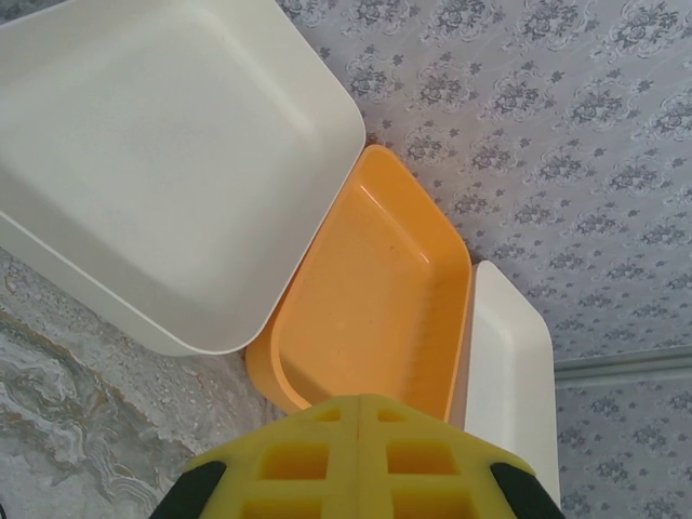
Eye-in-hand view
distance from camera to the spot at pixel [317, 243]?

40.7 centimeters

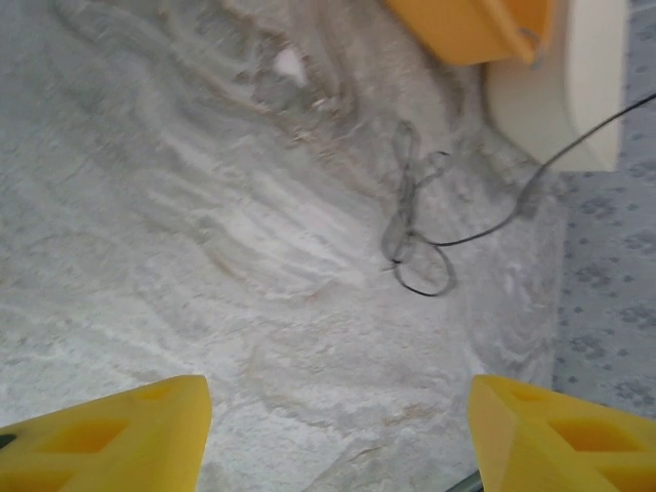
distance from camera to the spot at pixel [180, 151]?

17.1 centimeters

